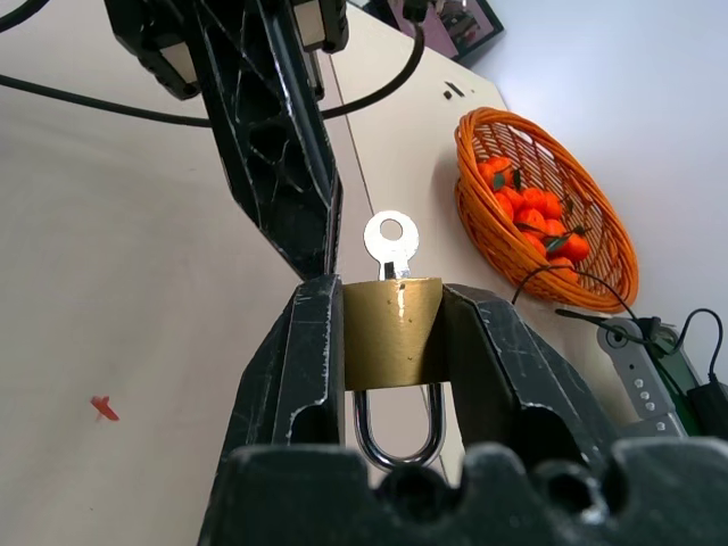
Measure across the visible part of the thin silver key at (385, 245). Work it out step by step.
Physical span ≈ 1.3 cm
Edge pixels: (364, 245), (418, 245)
Apparent span = 418 − 364 = 54 px
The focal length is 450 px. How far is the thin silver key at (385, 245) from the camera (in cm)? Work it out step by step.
Depth = focal length × physical span ÷ apparent span = 450 × 1.3 ÷ 54 = 10.8 cm
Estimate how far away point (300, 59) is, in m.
0.11
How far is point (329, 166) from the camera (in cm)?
11.1
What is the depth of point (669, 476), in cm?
4.7
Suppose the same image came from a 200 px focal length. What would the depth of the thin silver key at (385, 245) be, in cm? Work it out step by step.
Depth = focal length × physical span ÷ apparent span = 200 × 1.3 ÷ 54 = 4.8 cm
